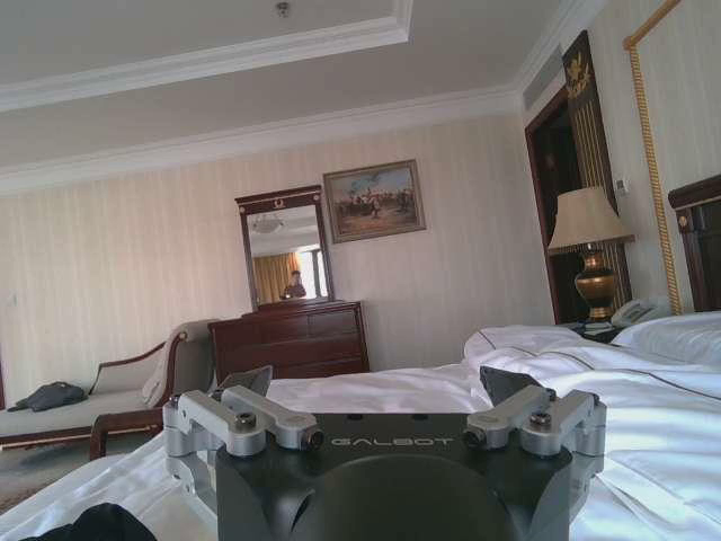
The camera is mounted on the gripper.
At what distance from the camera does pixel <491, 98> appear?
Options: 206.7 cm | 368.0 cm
368.0 cm
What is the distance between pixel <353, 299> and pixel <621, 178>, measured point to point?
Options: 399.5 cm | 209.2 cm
209.2 cm
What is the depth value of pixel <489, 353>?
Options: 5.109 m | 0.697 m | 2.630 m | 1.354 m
1.354 m
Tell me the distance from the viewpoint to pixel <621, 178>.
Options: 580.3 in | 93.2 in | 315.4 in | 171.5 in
93.2 in
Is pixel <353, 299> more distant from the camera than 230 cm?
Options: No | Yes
Yes
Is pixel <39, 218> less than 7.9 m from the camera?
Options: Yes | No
Yes
